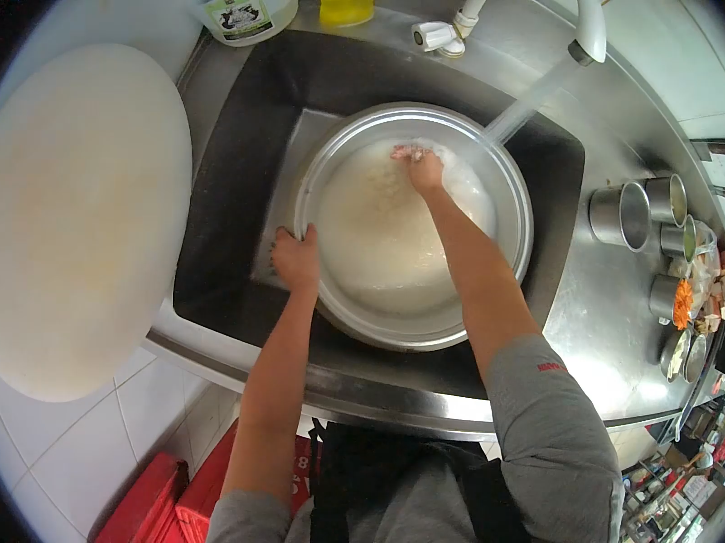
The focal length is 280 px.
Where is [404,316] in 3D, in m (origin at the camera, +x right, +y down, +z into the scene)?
(0.092, 0.098, 0.601)

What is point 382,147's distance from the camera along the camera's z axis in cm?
53.0

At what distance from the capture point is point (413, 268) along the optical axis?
0.586 m

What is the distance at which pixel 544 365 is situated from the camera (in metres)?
0.197

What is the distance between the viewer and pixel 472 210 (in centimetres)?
56.2

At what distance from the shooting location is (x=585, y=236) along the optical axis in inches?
14.68

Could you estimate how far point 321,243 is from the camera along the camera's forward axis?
0.558 metres

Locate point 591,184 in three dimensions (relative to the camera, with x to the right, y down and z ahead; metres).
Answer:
(0.409, -0.162, 0.356)

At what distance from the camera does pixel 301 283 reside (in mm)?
411

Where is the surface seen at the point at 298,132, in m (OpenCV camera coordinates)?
(-0.176, -0.373, 0.669)

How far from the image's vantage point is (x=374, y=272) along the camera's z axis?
1.894 feet

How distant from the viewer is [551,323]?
39.2 centimetres
